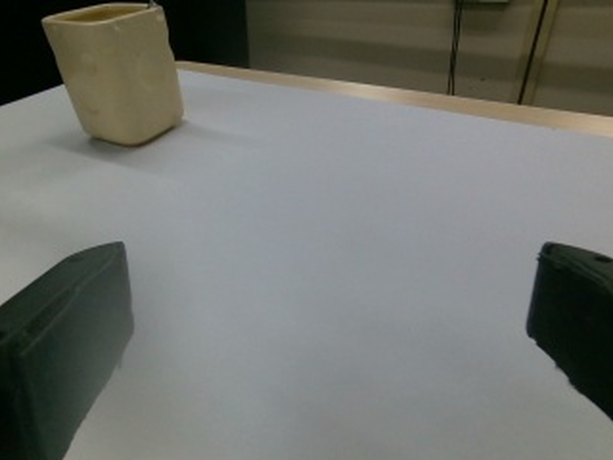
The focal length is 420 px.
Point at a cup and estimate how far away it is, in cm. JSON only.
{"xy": [110, 43], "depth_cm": 33.2}
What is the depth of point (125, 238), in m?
0.276
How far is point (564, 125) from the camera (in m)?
0.404
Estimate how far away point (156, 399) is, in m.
0.180
